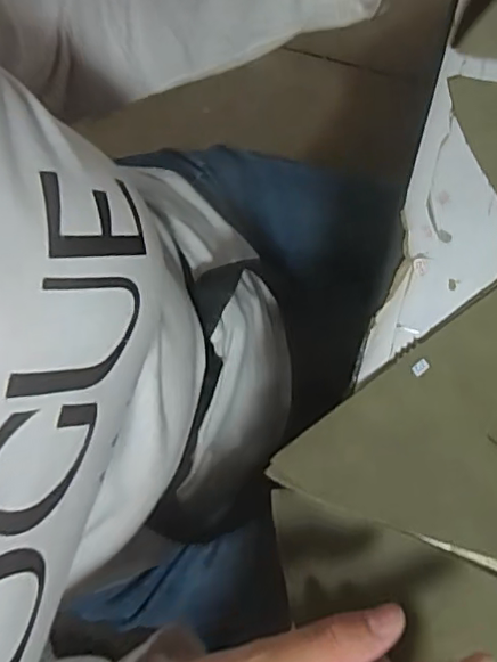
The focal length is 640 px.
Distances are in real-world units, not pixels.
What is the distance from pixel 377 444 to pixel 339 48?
1.102 m

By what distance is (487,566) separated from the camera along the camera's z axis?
0.301 m

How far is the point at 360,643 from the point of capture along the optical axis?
26.1 cm

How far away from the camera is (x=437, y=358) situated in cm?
30.2

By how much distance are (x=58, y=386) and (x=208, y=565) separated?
0.316 meters

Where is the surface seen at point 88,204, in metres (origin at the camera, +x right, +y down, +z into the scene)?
(-0.051, -0.044, 0.221)

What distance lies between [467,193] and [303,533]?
0.180 meters

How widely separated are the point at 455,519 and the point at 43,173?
0.744 feet

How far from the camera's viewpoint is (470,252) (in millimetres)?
300

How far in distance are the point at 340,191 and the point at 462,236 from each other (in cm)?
21.9

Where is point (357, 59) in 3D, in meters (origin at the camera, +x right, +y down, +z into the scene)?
(0.215, -0.542, 1.182)

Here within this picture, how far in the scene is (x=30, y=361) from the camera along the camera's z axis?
213 mm

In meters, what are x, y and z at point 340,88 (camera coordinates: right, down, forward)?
(0.182, -0.485, 1.197)

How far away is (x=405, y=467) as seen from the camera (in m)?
0.304

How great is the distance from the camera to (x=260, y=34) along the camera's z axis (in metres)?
0.309

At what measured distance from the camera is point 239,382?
41.1cm

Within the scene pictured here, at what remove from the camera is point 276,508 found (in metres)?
0.321

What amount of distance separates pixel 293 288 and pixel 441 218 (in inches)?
7.77
